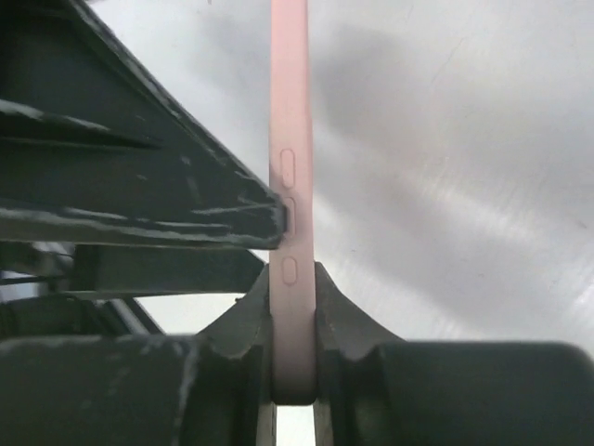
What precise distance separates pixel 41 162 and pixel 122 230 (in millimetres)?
25

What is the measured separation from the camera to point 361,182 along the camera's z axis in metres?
0.212

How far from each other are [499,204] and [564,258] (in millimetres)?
35

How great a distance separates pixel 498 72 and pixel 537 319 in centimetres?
11.6

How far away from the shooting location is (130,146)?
3.44 inches

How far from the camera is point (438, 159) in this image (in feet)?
0.614

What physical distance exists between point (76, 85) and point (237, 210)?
0.051 m

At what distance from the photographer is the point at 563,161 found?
0.514 ft

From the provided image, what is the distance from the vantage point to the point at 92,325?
1.262ft

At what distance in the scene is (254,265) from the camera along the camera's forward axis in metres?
0.153

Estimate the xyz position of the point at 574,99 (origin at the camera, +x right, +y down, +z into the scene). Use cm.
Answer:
(11.9, -5.5, 15.5)

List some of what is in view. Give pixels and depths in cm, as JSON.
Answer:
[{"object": "phone", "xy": [292, 139], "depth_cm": 10.7}]

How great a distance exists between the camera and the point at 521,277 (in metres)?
0.166

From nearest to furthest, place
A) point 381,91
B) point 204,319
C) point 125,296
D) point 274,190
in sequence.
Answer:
1. point 274,190
2. point 125,296
3. point 381,91
4. point 204,319

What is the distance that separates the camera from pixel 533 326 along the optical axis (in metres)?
0.163

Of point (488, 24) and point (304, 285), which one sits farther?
point (488, 24)

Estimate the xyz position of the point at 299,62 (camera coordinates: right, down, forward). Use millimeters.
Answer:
(0, -52, 113)
